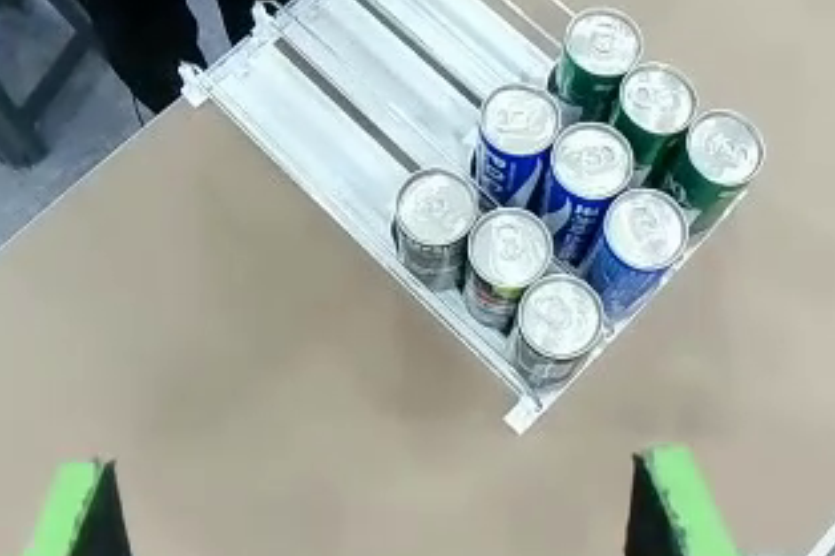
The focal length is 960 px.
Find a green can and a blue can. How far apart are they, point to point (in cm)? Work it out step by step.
Green can: pixel (721, 158), depth ≈ 57.4 cm
Blue can: pixel (519, 113), depth ≈ 59.5 cm
Difference in the image plane ≈ 12.9 cm
Depth difference = 59.5 - 57.4 = 2.1 cm
Total distance = √(difference in the image plane² + depth difference²) = √(12.9² + 2.1²) = 13.1 cm
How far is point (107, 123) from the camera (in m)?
1.761
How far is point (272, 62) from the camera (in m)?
0.770
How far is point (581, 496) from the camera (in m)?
0.638
